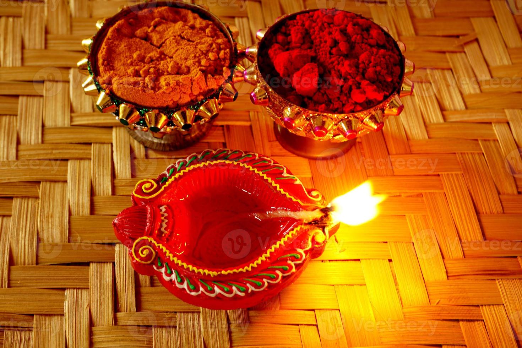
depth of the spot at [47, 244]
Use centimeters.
31.6 cm.
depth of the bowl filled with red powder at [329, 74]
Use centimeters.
31.0 cm.
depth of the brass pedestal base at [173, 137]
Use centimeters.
33.5 cm.
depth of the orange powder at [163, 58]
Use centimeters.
31.6 cm.
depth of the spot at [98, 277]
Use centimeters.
30.9 cm.
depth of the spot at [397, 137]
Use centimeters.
34.9 cm.
